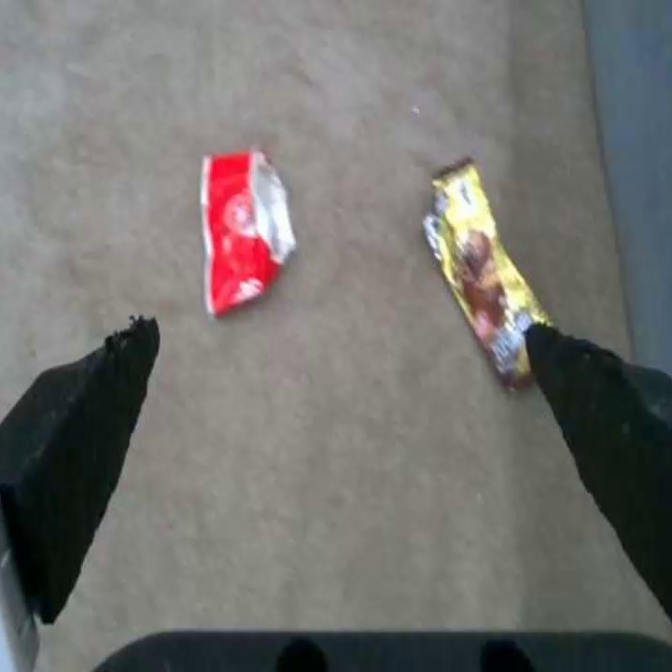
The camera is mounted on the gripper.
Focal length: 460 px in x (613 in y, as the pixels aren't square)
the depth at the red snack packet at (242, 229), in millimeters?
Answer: The depth is 479 mm.
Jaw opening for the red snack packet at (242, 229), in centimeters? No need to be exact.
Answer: Roughly 10 cm.
